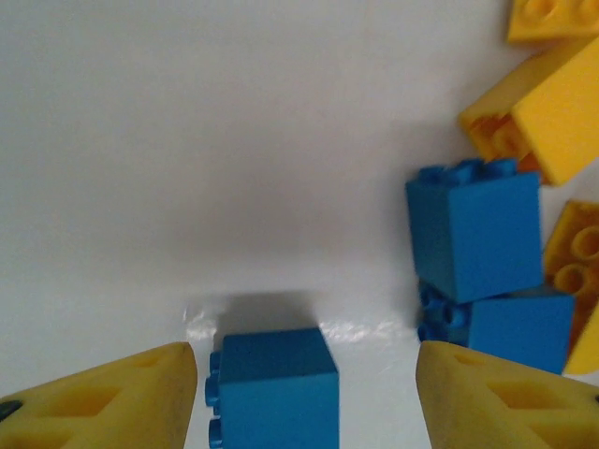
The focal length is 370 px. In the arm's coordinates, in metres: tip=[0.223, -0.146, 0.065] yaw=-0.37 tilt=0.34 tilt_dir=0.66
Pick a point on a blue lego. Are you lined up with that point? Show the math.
Blue lego: at (273, 381)
Going straight down, the gripper lands at: (281, 294)
Offset right in the picture ≈ -0.006 m
Offset up in the picture ≈ -0.016 m
Picture right, in the arm's axes = (cos(yaw), sin(yaw)) = (cos(-0.37), sin(-0.37)) = (0.932, -0.362)
Picture up, in the arm's axes = (-sin(yaw), cos(yaw)) = (0.362, 0.932)
Move = offset right × picture right + offset up × picture up = -0.006 × (0.932, -0.362) + (-0.016) × (0.362, 0.932) = (-0.011, -0.013) m
Goal = tip + move = (0.223, -0.146) + (-0.011, -0.013) = (0.212, -0.159) m
Length of the move = √((-0.011)² + (-0.013)²) = 0.017 m
Lined up (within 0.02 m)? 0.017 < 0.02, so yes
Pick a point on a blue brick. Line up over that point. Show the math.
Blue brick: at (520, 326)
Going straight down, the gripper lands at: (281, 294)
Offset right in the picture ≈ 0.078 m
Offset up in the picture ≈ -0.006 m
Picture right, in the arm's axes = (cos(yaw), sin(yaw)) = (cos(-0.37), sin(-0.37)) = (0.932, -0.362)
Picture up, in the arm's axes = (-sin(yaw), cos(yaw)) = (0.362, 0.932)
Move = offset right × picture right + offset up × picture up = 0.078 × (0.932, -0.362) + (-0.006) × (0.362, 0.932) = (0.071, -0.034) m
Goal = tip + move = (0.223, -0.146) + (0.071, -0.034) = (0.294, -0.180) m
Length of the move = √(0.071² + (-0.034)²) = 0.079 m
Lined up already (within 0.02 m)? 0.079 ≥ 0.02, so no
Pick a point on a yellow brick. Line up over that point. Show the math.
Yellow brick: at (537, 117)
Going straight down, the gripper lands at: (281, 294)
Offset right in the picture ≈ 0.076 m
Offset up in the picture ≈ 0.063 m
Picture right, in the arm's axes = (cos(yaw), sin(yaw)) = (cos(-0.37), sin(-0.37)) = (0.932, -0.362)
Picture up, in the arm's axes = (-sin(yaw), cos(yaw)) = (0.362, 0.932)
Move = offset right × picture right + offset up × picture up = 0.076 × (0.932, -0.362) + 0.063 × (0.362, 0.932) = (0.094, 0.031) m
Goal = tip + move = (0.223, -0.146) + (0.094, 0.031) = (0.317, -0.115) m
Length of the move = √(0.094² + 0.031²) = 0.099 m
Lined up already (within 0.02 m)? 0.099 ≥ 0.02, so no
